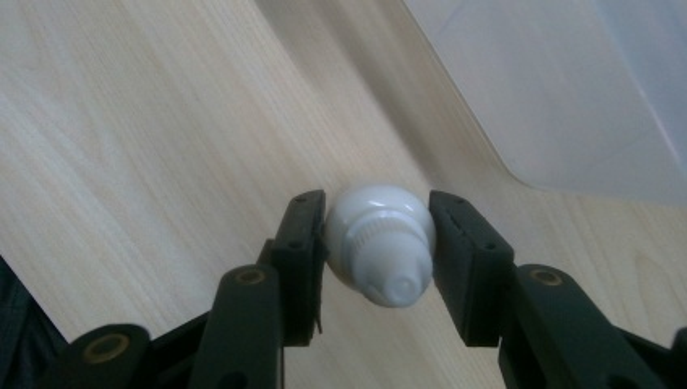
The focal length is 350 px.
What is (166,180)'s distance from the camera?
16.1 cm

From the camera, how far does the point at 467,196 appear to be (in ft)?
0.552

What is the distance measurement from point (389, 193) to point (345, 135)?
0.255 feet

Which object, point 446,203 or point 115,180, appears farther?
point 115,180

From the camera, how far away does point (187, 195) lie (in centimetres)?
16.2

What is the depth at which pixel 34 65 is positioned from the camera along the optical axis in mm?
154

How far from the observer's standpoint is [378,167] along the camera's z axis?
16.5cm

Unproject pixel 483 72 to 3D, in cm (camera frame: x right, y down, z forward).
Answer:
(6.5, -5.6, 16.2)

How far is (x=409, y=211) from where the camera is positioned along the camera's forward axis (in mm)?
89

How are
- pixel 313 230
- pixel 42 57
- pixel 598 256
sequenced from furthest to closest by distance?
1. pixel 598 256
2. pixel 42 57
3. pixel 313 230

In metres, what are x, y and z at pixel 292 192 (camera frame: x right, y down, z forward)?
(-0.023, -0.001, 0.164)

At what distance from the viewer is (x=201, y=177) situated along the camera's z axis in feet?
0.529

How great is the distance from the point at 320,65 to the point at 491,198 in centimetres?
10.2

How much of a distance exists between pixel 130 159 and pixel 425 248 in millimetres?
143

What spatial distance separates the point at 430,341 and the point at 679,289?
5.13 inches

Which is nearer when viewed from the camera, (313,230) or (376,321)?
(313,230)

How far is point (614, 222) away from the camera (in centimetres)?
17.3
